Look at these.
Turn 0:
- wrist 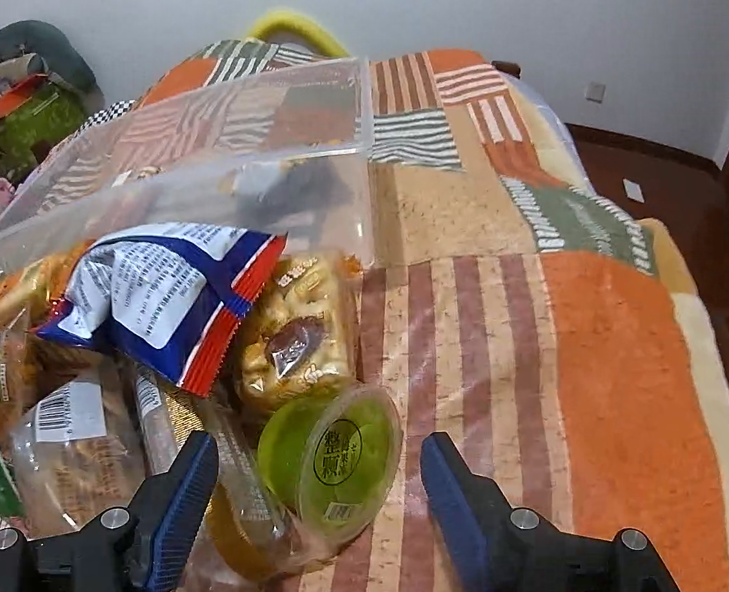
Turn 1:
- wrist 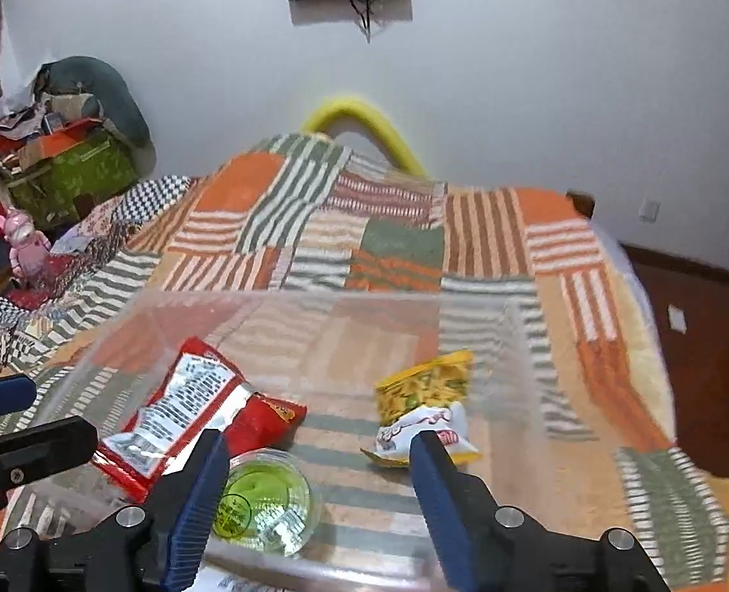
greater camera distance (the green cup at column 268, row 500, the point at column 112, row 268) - The point at column 112, row 268
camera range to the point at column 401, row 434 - 20 cm
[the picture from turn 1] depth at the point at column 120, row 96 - 127 cm
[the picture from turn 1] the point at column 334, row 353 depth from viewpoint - 34 cm
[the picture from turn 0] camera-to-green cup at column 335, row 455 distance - 12 cm
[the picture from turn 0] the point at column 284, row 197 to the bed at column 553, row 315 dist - 13 cm
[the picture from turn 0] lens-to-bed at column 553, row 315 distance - 17 cm
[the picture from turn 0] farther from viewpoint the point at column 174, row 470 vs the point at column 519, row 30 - The point at column 519, row 30
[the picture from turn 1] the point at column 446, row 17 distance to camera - 109 cm
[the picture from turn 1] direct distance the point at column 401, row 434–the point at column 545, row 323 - 28 cm
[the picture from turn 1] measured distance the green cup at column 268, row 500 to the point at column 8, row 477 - 11 cm
